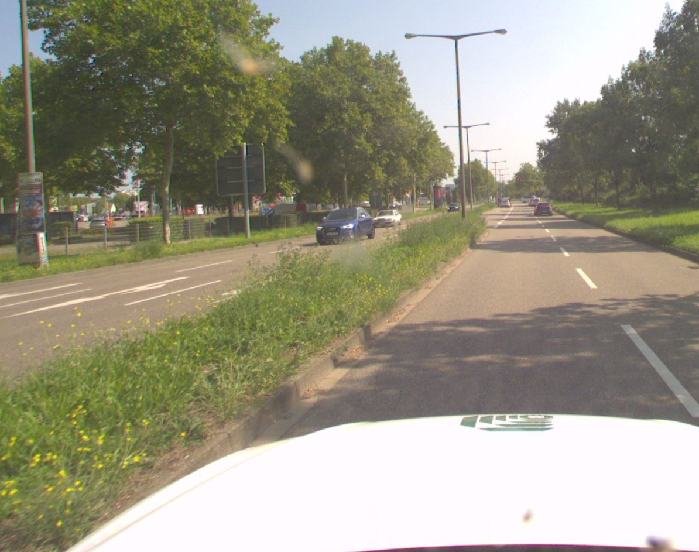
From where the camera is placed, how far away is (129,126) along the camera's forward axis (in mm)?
27496

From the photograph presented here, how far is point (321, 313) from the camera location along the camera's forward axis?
692 cm

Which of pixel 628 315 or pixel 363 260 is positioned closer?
pixel 628 315

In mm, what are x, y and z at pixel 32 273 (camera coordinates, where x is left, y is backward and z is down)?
(8049, -17965, -250)

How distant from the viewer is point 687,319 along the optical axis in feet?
21.1

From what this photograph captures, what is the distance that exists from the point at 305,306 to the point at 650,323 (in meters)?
4.23

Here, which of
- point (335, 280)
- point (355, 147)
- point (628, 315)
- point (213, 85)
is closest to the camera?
point (628, 315)

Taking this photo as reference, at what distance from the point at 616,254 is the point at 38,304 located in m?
12.9

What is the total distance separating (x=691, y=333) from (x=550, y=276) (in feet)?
17.3

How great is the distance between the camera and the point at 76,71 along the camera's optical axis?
24508 mm

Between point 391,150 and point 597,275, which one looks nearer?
point 597,275

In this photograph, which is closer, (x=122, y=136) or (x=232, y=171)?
(x=122, y=136)

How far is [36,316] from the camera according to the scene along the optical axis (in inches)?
424

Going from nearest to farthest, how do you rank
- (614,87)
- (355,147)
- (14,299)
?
(14,299), (614,87), (355,147)

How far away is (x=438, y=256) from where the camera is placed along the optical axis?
13.0 metres

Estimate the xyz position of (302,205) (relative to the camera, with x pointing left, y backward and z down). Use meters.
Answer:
(4.59, -63.83, -7.62)

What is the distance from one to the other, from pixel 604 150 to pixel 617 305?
2917 cm

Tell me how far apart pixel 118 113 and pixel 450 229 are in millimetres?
14436

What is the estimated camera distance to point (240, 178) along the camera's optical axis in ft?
107

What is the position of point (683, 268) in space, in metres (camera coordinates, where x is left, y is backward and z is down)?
(-7.19, -11.12, -0.06)

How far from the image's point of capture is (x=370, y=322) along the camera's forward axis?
6.88 metres

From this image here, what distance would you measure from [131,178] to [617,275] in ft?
146

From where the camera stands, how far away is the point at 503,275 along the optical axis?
11356 mm
